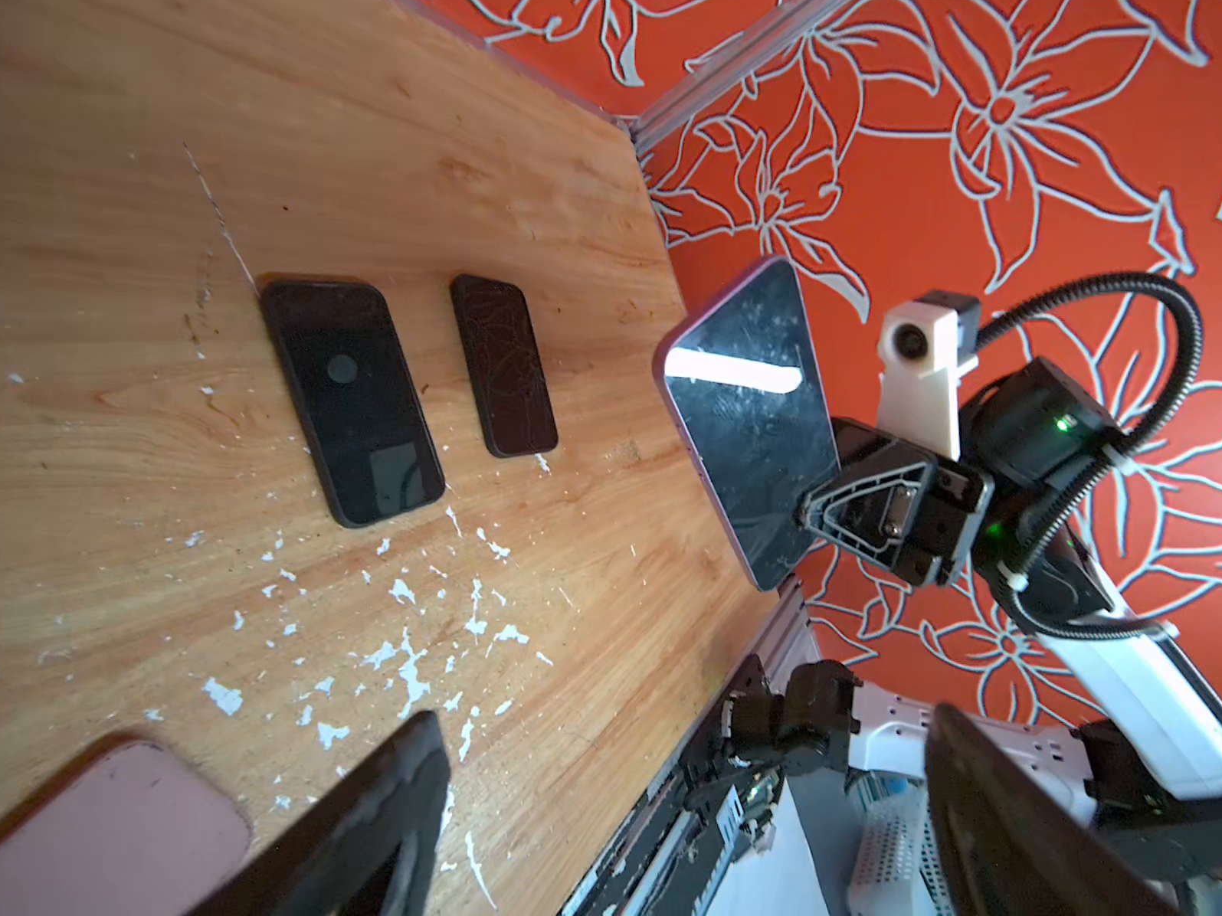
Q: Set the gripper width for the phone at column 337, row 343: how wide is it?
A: 7 cm
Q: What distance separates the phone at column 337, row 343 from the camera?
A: 33 cm
